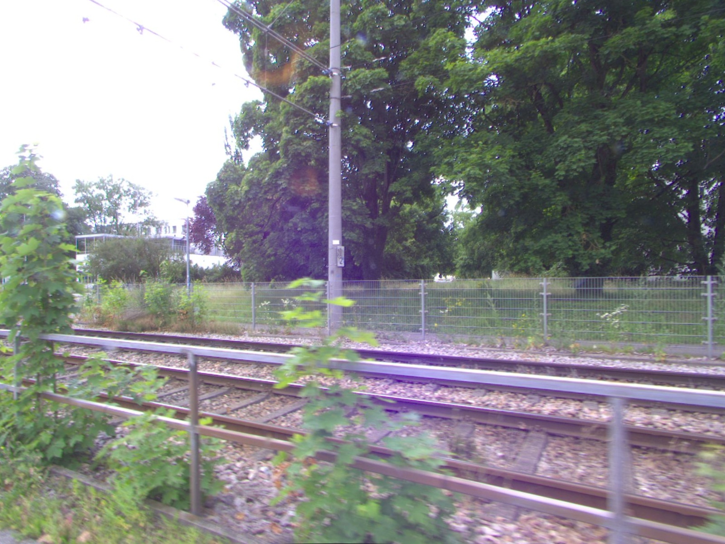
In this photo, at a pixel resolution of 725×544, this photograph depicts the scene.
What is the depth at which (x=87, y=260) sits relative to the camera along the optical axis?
10.8ft

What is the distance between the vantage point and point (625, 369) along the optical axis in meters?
7.49

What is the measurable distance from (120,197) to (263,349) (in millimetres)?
78889

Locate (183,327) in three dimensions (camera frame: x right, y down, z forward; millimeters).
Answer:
(-5329, 1595, 12885)

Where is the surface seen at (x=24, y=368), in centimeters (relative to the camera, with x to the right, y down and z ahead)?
(-607, 167, 758)

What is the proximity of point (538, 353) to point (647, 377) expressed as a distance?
2247 mm

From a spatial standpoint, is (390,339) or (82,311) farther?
(390,339)

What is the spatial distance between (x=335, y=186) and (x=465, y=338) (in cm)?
626

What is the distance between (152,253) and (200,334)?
1778 centimetres

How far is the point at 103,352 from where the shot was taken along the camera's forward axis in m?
9.45

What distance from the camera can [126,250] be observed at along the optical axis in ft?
81.7

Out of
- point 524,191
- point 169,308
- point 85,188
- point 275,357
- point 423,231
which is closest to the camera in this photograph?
point 275,357

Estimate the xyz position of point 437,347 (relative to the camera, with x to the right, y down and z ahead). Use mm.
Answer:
(1604, 1568, 9719)

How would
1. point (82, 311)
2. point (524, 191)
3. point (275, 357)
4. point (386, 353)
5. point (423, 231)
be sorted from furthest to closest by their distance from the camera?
1. point (423, 231)
2. point (524, 191)
3. point (386, 353)
4. point (275, 357)
5. point (82, 311)

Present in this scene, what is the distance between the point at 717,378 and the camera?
6.91 meters

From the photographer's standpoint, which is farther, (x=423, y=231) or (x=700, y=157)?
(x=423, y=231)

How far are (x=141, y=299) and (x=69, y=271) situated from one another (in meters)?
12.1

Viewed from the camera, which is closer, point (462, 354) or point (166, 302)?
point (462, 354)

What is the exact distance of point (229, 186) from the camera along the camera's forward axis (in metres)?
16.0

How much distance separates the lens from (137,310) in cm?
1387

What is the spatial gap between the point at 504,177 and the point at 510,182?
1.69ft

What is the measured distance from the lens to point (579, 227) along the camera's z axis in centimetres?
1286

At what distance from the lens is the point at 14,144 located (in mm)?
3393
